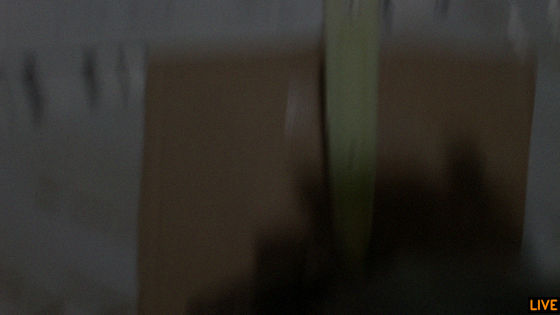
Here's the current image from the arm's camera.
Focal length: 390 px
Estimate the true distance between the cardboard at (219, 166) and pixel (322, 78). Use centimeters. ~10.2 centimeters
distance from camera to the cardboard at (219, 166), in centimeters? ~29.8 centimeters
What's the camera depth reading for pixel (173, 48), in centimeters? ~29.6 centimeters
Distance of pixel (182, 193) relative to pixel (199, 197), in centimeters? ~1.4 centimeters
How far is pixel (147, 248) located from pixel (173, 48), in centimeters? ~15.2 centimeters
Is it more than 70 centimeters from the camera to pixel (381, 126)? no
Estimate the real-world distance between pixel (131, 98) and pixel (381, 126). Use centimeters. ~18.8 centimeters
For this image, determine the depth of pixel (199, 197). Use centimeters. ~29.9 centimeters
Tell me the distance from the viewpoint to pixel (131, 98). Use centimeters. ~29.8 centimeters
